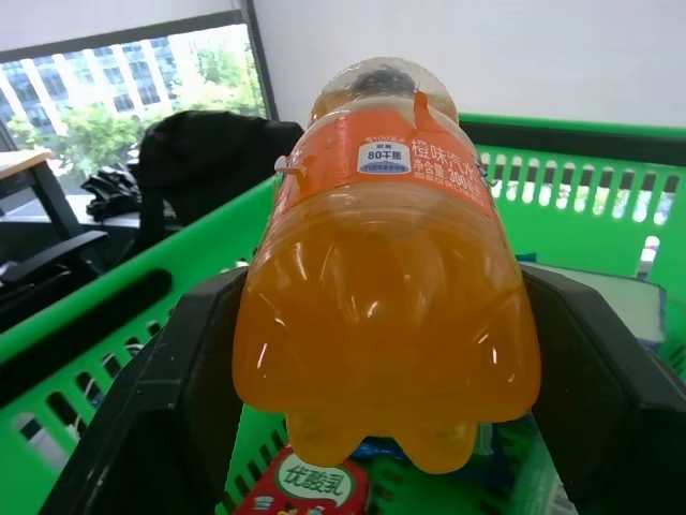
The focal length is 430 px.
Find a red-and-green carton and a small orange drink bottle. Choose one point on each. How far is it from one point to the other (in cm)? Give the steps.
Red-and-green carton: pixel (306, 488), depth ≈ 25.7 cm
Small orange drink bottle: pixel (386, 290), depth ≈ 7.2 cm
Offset in the image plane ≈ 13.9 cm
Depth offset = 25.7 − 7.2 = 18.5 cm
Total distance = √(offset in the image plane² + depth offset²) = √(13.9² + 18.5²) = 23.1 cm
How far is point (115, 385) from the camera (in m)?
0.064
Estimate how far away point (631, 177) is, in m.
0.280
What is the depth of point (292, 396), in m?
0.078
